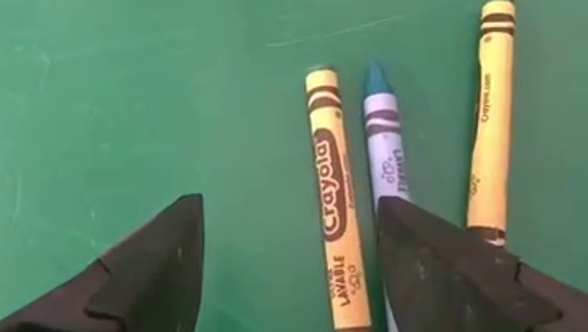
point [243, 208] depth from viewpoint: 5 in
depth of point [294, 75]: 6 in
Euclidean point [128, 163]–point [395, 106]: 3 in
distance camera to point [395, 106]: 5 in
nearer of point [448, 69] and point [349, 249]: Point [349, 249]
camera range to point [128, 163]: 5 in
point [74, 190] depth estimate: 5 in
